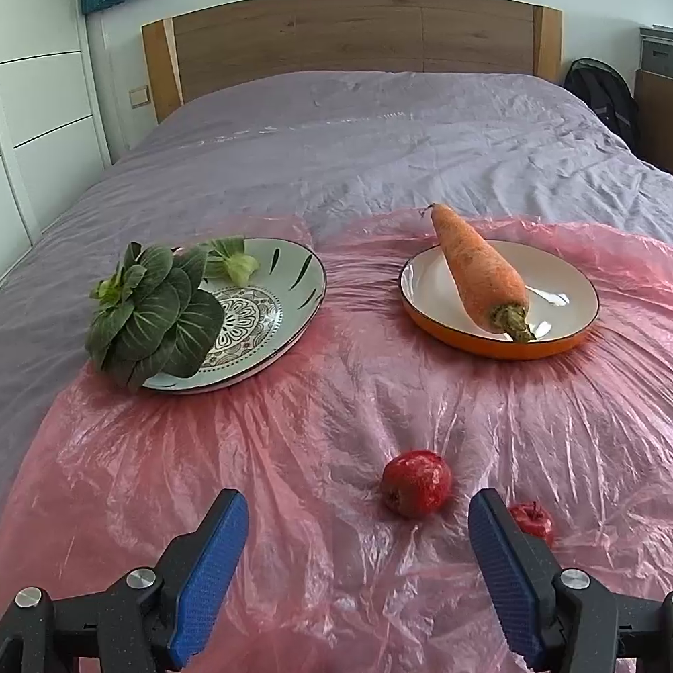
In a Cartesian frame with y pointing up over the image, would subtracting the y of the carrot from the y of the dark red apple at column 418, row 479 give a negative or positive number?
A) negative
B) positive
=> A
Which way, right or left, should you tell someone standing in front of the camera and facing it to turn so the orange dish at column 563, row 300 is straight ahead?
A) left
B) right
=> A
If this photo were rotated 180 degrees, which side would the carrot be on, right or left?
A) right
B) left
=> B
